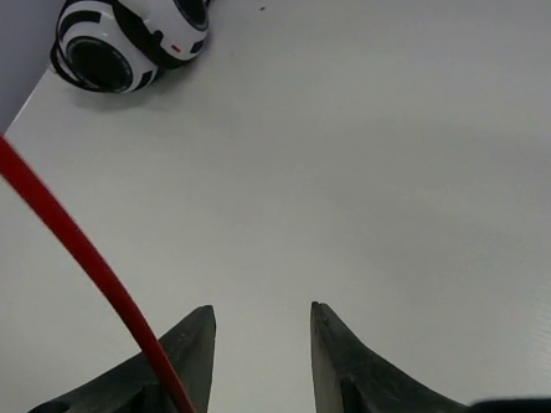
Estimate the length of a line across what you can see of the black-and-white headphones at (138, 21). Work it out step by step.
True size ≈ 14.2 cm
Edge pixels: (57, 23), (207, 21)
Size in pixels = √((207 − 57)² + (23 − 21)²) = 150 px
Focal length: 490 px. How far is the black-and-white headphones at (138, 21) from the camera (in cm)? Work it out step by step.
Distance = focal length × true size / size in pixels = 490 × 14.2 / 150 = 46.4 cm
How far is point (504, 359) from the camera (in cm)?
26.8
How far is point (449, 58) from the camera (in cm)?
36.3
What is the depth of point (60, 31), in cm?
46.4
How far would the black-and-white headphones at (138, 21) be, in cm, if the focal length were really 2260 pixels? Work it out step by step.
Distance = focal length × true size / size in pixels = 2260 × 14.2 / 150 = 213.9 cm
